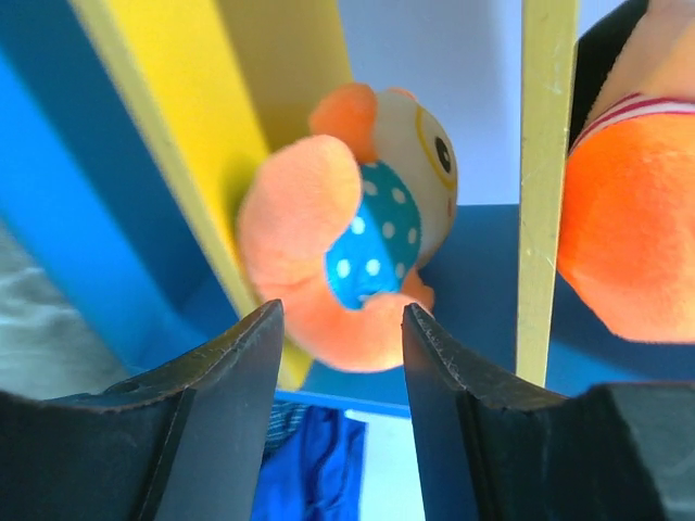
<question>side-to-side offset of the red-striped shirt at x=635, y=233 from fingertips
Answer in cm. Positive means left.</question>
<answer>-9.7</answer>
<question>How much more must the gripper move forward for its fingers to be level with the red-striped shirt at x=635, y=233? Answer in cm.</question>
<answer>1.4</answer>
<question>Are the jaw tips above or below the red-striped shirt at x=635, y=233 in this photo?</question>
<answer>Below.</answer>
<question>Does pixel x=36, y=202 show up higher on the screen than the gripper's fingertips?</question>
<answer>Yes.</answer>
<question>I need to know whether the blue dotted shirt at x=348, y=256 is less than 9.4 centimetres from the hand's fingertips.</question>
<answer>Yes.</answer>
